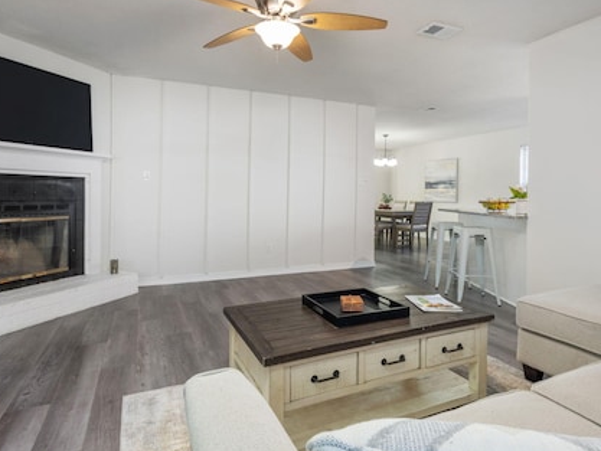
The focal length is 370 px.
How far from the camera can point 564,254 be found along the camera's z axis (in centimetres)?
296

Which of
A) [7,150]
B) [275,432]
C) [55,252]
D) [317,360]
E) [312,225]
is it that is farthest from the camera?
[312,225]

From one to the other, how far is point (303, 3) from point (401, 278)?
374cm

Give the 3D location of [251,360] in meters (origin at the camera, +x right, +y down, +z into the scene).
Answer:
(-0.22, 0.60, 1.71)

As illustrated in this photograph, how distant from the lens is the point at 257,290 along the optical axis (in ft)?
13.8

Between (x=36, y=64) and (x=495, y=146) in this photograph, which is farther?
(x=495, y=146)

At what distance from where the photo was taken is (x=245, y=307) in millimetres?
2000

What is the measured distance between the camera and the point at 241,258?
4834 millimetres

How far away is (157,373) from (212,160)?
2.85 metres

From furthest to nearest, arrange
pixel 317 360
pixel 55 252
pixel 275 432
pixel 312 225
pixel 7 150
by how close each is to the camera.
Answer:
pixel 312 225 > pixel 55 252 > pixel 7 150 > pixel 317 360 > pixel 275 432

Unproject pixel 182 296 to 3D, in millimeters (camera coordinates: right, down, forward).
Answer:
(-1244, 725, 3932)

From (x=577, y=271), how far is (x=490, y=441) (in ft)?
10.1

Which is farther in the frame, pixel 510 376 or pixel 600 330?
pixel 510 376

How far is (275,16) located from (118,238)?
3211mm

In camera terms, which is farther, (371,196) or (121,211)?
(371,196)

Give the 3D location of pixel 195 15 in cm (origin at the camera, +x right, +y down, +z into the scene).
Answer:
(-79, -160, 266)

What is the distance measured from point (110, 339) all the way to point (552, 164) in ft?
12.2

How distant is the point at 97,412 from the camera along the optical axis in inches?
75.2

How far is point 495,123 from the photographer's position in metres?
6.59

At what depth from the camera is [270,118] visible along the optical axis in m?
4.82

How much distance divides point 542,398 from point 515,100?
4.96 metres

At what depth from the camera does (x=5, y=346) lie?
2.63 metres

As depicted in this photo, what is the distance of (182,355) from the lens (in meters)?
2.56
